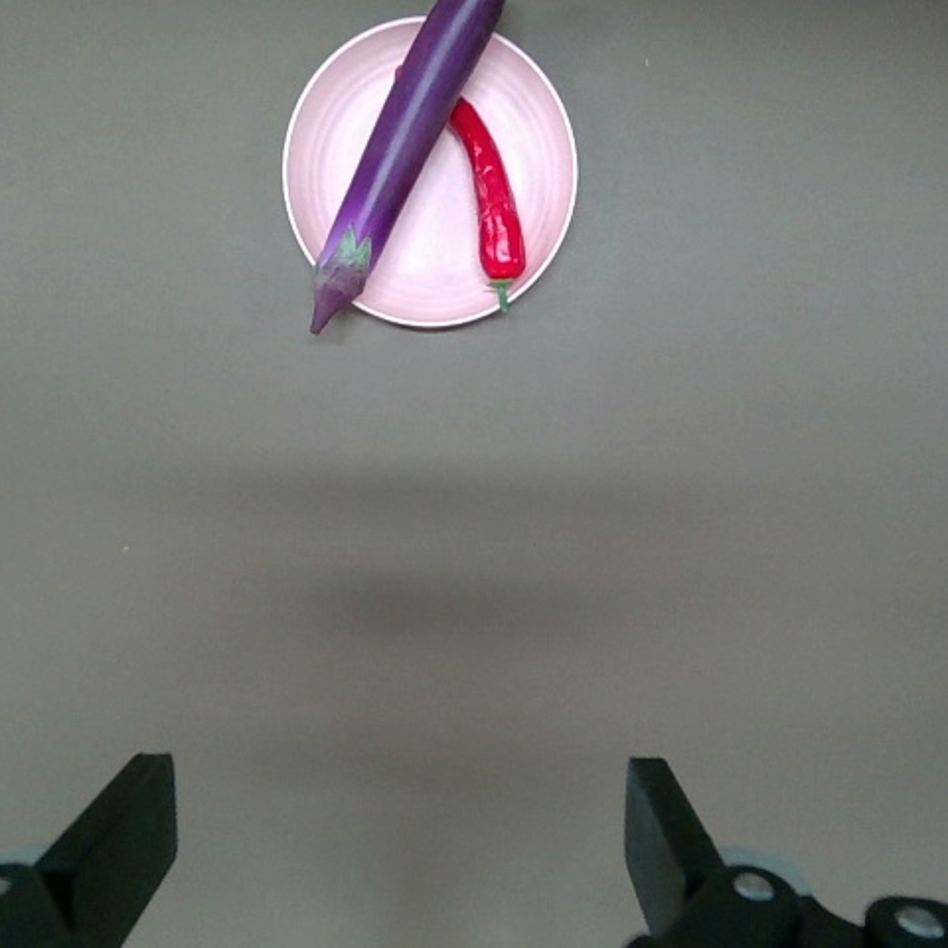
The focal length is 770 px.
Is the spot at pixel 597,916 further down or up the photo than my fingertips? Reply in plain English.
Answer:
The spot at pixel 597,916 is further down in the photo.
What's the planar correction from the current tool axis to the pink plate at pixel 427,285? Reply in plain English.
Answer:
The alignment correction needed for the pink plate at pixel 427,285 in the end effector's frame is 0.8 centimeters to the left and 16.8 centimeters up.
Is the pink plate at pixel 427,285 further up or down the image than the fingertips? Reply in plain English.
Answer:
The pink plate at pixel 427,285 is further up in the image.
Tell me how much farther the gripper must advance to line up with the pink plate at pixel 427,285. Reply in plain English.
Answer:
Moving straight along its axis, the tool tip reaches the level of the pink plate at pixel 427,285 after 39.3 centimeters.
